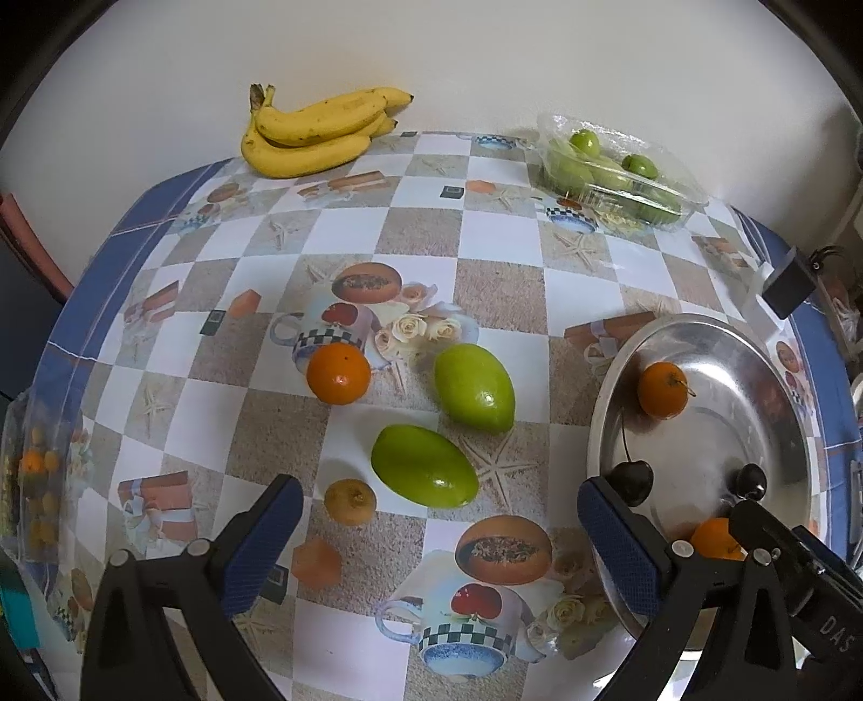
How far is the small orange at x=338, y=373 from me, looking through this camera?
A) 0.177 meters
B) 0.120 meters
A
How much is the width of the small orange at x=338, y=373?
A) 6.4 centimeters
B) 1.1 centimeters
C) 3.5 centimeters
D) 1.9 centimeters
C
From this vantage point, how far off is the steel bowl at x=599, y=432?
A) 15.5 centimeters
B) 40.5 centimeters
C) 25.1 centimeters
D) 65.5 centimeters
A
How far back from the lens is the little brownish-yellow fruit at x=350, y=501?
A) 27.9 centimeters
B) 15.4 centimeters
B
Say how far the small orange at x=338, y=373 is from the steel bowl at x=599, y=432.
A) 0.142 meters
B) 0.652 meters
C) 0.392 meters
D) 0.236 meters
A
